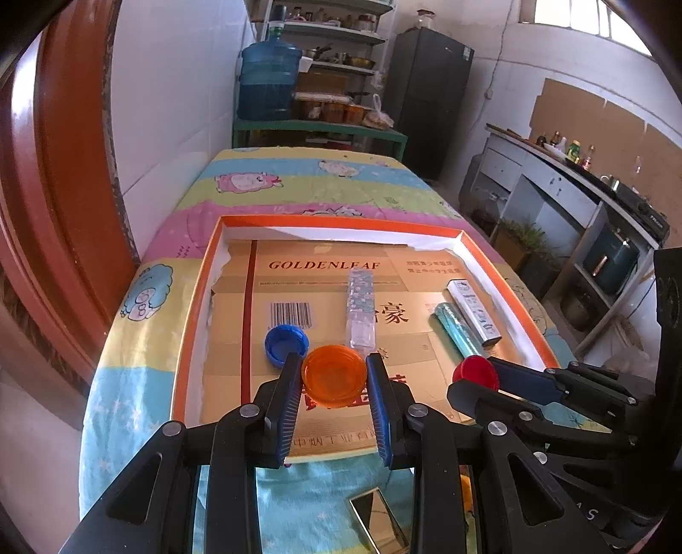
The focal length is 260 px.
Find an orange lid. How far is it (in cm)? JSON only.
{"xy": [335, 372], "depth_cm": 12.4}
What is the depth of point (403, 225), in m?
0.30
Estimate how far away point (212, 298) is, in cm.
20.6
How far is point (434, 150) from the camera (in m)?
2.03
